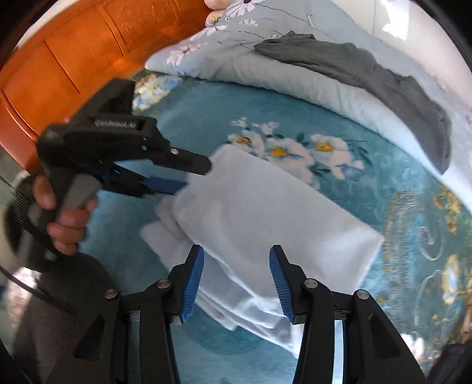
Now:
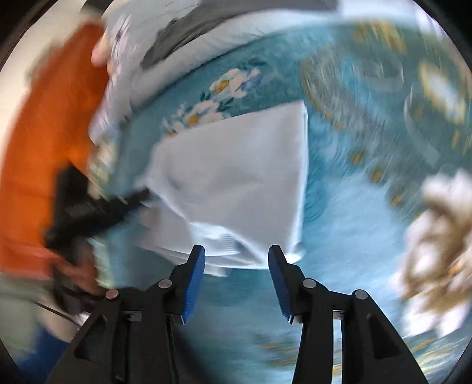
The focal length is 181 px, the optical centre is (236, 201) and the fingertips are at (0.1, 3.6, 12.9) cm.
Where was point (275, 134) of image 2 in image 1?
[353, 248]
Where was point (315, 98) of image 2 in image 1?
[386, 235]
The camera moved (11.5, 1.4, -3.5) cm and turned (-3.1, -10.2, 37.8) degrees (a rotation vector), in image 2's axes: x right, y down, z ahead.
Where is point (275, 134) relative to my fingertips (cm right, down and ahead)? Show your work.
In image 1: (353, 248)
Lens distortion: too large to triangulate
Depth by eye ≈ 16.9 cm
Right of the camera ≈ 3.9 cm
Down from the camera ≈ -6.6 cm
From the fingertips = (right, down, depth) − fingertips = (3.9, -6.6, 16.9) − (0.1, 3.6, 12.9) = (3.8, -10.2, 4.0) cm
Between the fingers? no
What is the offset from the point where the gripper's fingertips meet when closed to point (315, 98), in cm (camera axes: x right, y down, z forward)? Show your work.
In image 1: (386, 235)
Lens distortion: too large to triangulate
Depth by eye ≈ 16.9 cm
Right of the camera ≈ 9.0 cm
Down from the camera ≈ -11.8 cm
From the fingertips = (right, down, depth) − fingertips = (9.0, -11.8, 16.9) − (0.1, 3.6, 12.9) = (8.9, -15.4, 4.0) cm
Between the fingers? no
